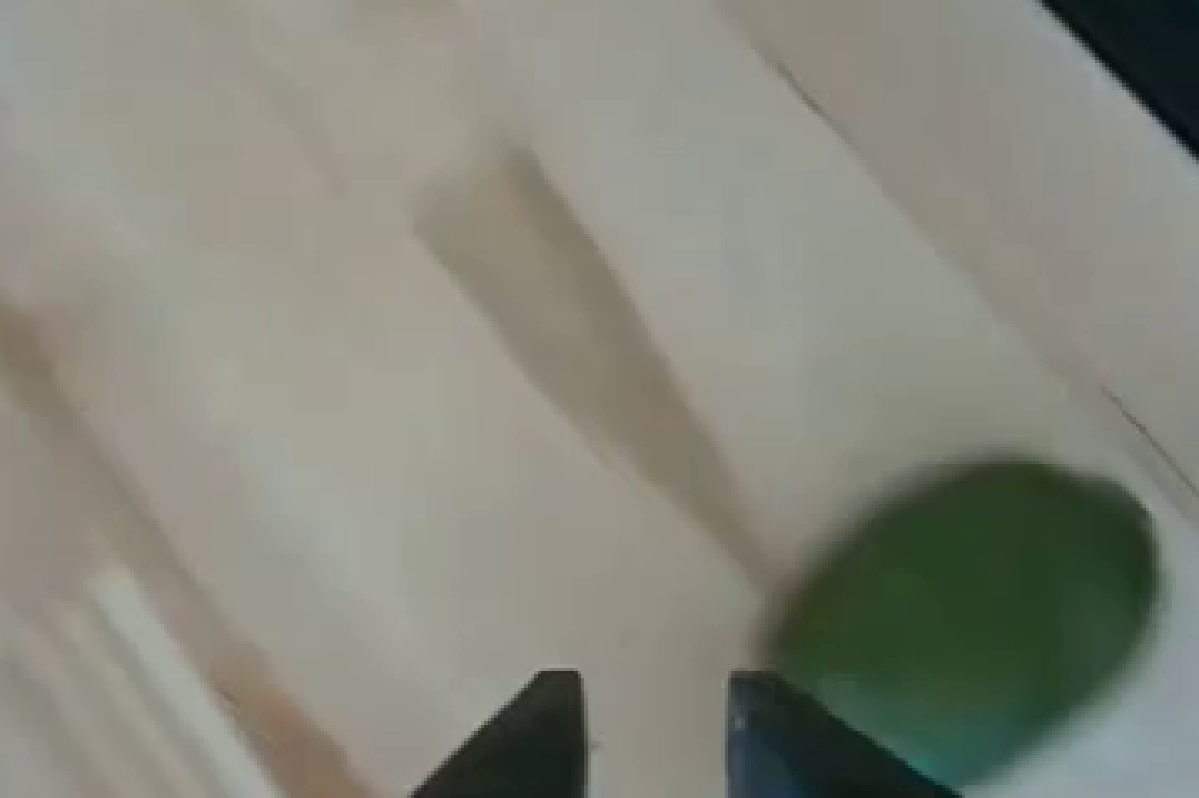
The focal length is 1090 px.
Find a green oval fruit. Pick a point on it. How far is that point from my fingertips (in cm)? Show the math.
Where the fingertips would meet: at (668, 728), depth ≈ 11.0 cm
Green oval fruit: at (966, 619), depth ≈ 20.8 cm
Forward = object depth − fingertip depth = 20.8 − 11.0 = 9.8 cm
Right of the fingertips ≈ 6.7 cm
Down from the fingertips ≈ -0.4 cm
Distance = √(forward² + right² + down²) = √(9.8² + 6.7² + (-0.4)²) = 11.9 cm
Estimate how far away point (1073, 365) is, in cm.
21.4
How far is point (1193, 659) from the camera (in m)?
0.205
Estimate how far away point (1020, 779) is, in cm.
20.5
